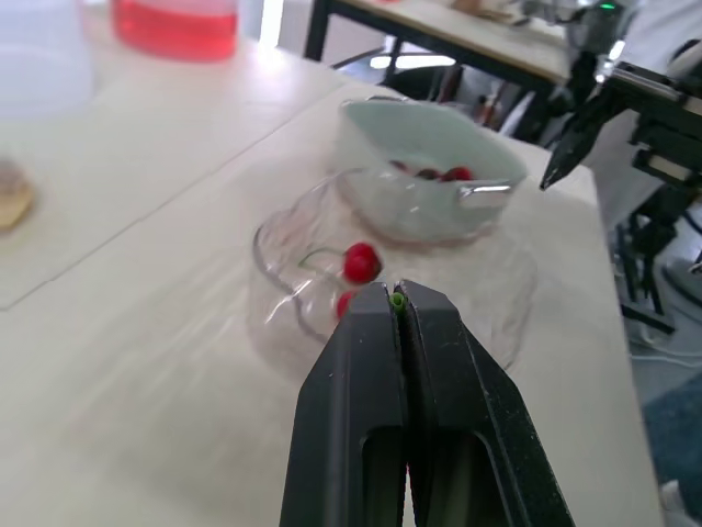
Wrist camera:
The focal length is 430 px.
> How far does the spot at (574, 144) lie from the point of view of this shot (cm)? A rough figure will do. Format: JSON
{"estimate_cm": 30}
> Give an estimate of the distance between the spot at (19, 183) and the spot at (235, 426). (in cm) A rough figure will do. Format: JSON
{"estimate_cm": 24}
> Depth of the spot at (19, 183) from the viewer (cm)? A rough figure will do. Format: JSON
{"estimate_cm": 30}
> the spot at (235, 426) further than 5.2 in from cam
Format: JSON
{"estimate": true}
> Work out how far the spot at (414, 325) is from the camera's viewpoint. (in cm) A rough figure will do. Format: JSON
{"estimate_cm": 7}
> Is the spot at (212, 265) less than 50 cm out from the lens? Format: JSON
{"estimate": true}
